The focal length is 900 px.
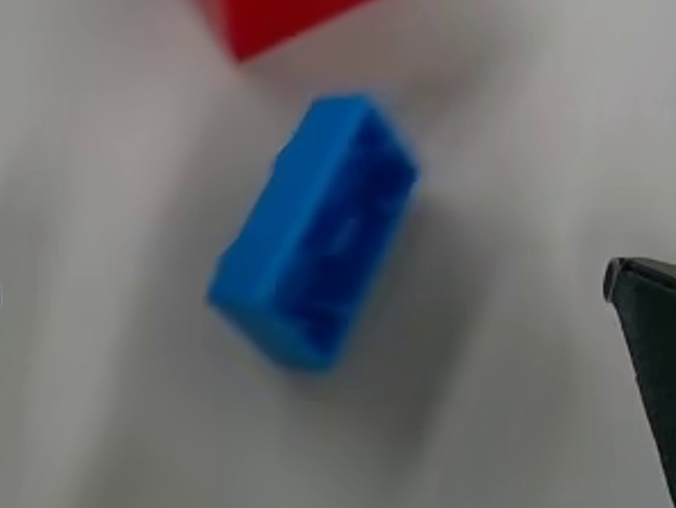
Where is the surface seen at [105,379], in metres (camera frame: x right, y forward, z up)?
(-0.033, 0.125, -0.018)

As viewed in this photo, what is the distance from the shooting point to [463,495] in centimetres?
11.6

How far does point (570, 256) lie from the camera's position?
12.8 cm

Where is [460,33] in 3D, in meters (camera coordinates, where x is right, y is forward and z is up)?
(0.020, 0.146, 0.036)

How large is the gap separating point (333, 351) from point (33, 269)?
0.159 ft

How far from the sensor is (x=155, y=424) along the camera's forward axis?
12.2 cm

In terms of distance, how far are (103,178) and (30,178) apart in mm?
12

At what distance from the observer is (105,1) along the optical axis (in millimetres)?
153

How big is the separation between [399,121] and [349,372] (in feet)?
0.136

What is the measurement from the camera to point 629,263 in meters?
0.103

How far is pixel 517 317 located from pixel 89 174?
0.068 m

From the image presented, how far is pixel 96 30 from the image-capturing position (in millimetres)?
150

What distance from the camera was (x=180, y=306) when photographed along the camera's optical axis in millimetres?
129

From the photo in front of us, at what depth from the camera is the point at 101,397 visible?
0.407ft

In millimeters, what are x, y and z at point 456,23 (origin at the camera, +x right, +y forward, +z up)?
(19, 147, 38)

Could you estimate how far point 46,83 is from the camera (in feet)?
0.479

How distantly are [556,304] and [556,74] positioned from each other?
3.8 cm
